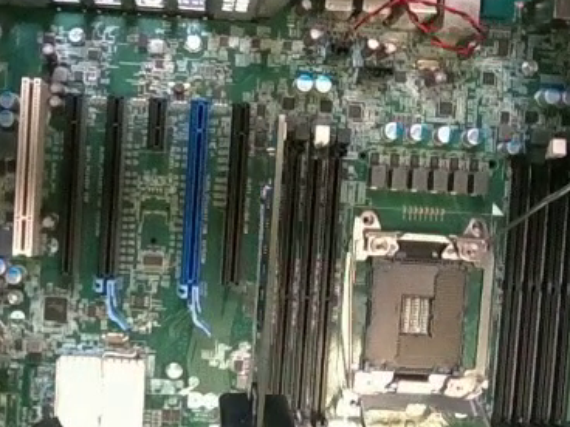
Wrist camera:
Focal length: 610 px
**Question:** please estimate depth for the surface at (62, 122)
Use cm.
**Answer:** around 29.7 cm

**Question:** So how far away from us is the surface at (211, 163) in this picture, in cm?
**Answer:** around 30.8 cm

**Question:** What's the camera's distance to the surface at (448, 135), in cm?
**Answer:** around 31.7 cm

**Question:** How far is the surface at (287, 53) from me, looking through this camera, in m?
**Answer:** around 0.315 m

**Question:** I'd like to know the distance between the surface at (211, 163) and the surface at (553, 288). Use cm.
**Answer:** around 18.6 cm

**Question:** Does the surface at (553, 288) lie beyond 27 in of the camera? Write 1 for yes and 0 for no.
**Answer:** 0

